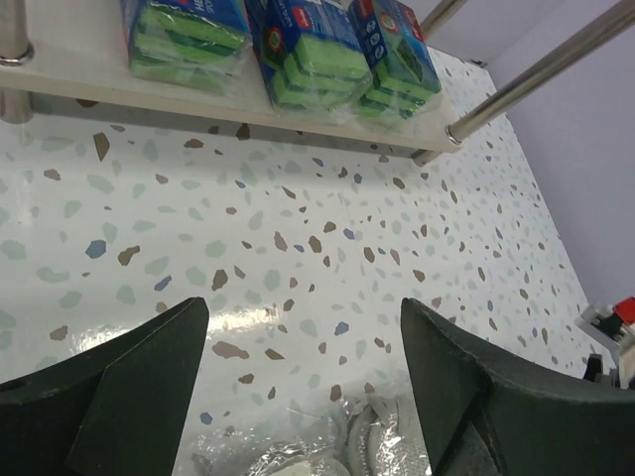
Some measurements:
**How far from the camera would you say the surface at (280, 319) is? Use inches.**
13.6 inches

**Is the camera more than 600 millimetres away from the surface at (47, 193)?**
nope

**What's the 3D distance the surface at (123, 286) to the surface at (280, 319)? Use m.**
0.130 metres

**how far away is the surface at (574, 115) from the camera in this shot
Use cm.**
72.4 centimetres

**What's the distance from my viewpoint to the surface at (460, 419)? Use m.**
0.086 metres

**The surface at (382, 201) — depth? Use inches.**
18.9 inches

